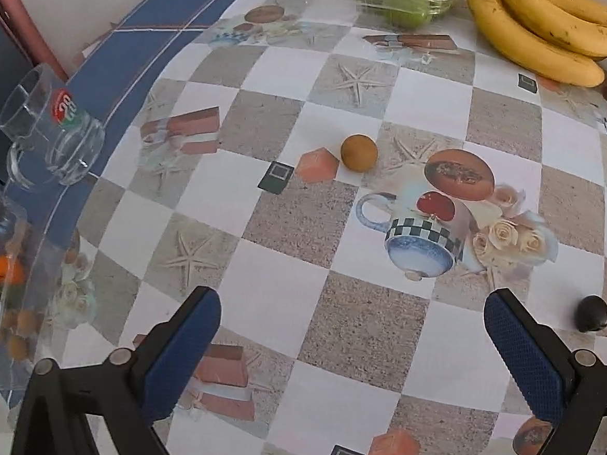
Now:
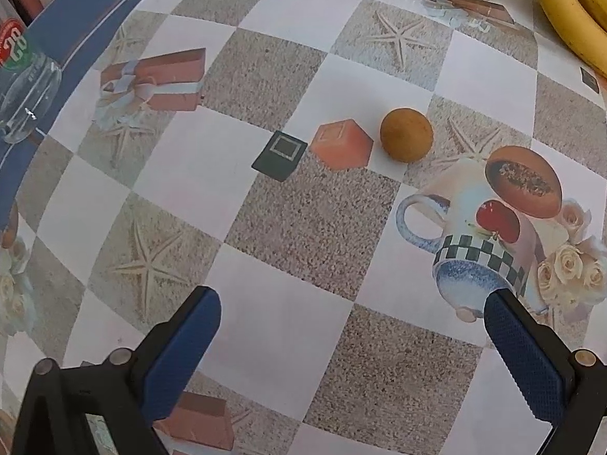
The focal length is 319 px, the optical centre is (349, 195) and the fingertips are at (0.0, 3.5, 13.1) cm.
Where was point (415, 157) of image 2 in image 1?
[367, 168]
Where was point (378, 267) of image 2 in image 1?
[345, 244]
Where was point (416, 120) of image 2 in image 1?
[363, 142]
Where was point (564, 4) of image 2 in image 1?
[496, 23]
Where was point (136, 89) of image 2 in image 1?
[170, 140]
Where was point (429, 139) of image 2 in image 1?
[375, 154]
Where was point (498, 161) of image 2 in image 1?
[435, 162]
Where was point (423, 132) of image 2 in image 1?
[370, 150]
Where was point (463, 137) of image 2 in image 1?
[406, 149]
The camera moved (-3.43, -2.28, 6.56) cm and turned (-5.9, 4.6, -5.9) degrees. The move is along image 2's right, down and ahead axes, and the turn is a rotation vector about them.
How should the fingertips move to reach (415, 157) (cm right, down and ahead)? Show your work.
Same point in image 1: (367, 168)
Lens distortion: small
Without the rotation = (367, 168) rotated by (5.9, -4.6, 5.9) degrees = (346, 135)
Shift in x = 346 - 415 = -69 px
Pixels from centre = 346 - 349 = -3 px
Depth = (focal length * move right - pixels from centre * move ahead) / shift = (319 * (-3.43) - (-3) * 6.56) / (-69) = (-1094.17 - (-19.68)) / (-69) = -1074.49 / (-69) = 15.6 cm
Right of the camera = (x - centre x) * depth / focal length = (415 - 349) * 15.6 / 319 = 3.2 cm
Down from the camera = (y - centre y) * depth / focal length = (157 - 195) * 15.6 / 319 = -1.9 cm
From the fingertips = (right, down, depth) - fingertips = (3.2, -1.9, 15.6) - (0.0, 3.5, 13.1) = (3.2, -5.4, 2.5) cm
Would closing now pinch that exact spot? no
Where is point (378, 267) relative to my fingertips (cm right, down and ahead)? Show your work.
Same point in image 1: (345, 244)
Lens distortion: small
Without the rotation = (345, 244) rotated by (5.9, -4.6, 5.9) degrees = (316, 209)
Shift in x = 316 - 378 = -62 px
Pixels from centre = 316 - 349 = -33 px
Depth = (focal length * move right - pixels from centre * move ahead) / shift = (319 * (-3.43) - (-33) * 6.56) / (-62) = (-1094.17 - (-216.48)) / (-62) = -877.69 / (-62) = 14.2 cm
Right of the camera = (x - centre x) * depth / focal length = (378 - 349) * 14.2 / 319 = 1.3 cm
Down from the camera = (y - centre y) * depth / focal length = (267 - 195) * 14.2 / 319 = 3.2 cm
From the fingertips = (right, down, depth) - fingertips = (1.3, 3.2, 14.2) - (0.0, 3.5, 13.1) = (1.3, -0.3, 1.1) cm
Would closing now pinch that exact spot? maybe
